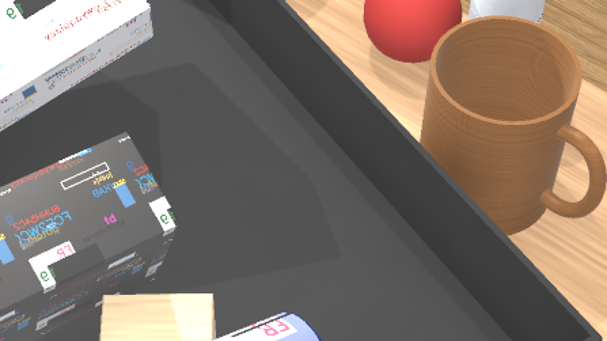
Let me know the depth of the box at pixel [11, 264].
642 millimeters

depth of the surface at [156, 148]
868 millimeters

At what distance from the camera does the surface at [174, 303] appear?
717 millimeters

depth of the mug at pixel [508, 88]
845 millimeters

camera to the surface at [475, 159] distance pls
775 millimeters

Tell me the distance between the camera and the surface at [137, 121].
883 millimeters

what's the real distance the box at pixel [11, 264] to the surface at [475, 159]
285 millimeters

How far off is the surface at [562, 247] from whoever took this picture?
826 millimeters

